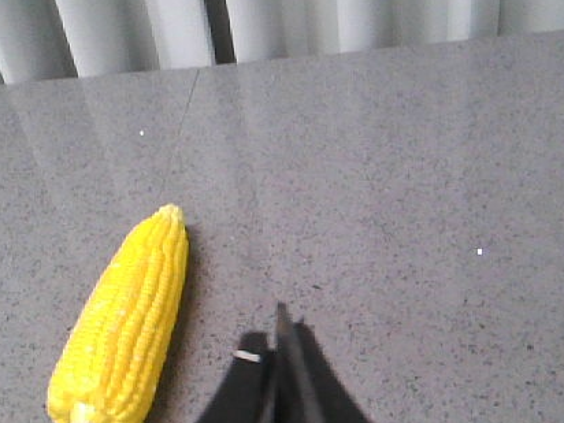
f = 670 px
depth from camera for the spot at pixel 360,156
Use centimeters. 54.2 centimeters.
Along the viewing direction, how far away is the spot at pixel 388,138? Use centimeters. 55.9 centimeters.
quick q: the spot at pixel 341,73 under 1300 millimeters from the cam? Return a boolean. True
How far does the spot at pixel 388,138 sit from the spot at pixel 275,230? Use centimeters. 14.3 centimeters.
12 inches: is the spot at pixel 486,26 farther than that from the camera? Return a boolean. True
